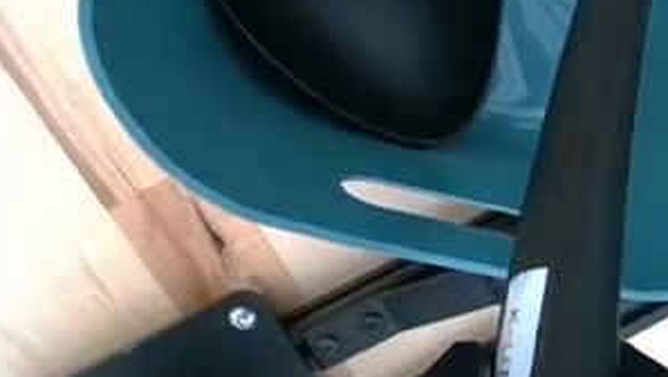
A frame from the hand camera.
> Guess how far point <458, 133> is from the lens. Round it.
Point <458, 133> appears at a camera distance of 25 centimeters.
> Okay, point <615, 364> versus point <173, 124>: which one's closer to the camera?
Weighing point <615, 364> against point <173, 124> for camera distance, the nearer is point <615, 364>.
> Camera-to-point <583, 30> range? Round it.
The image puts point <583, 30> at a depth of 10 centimeters.
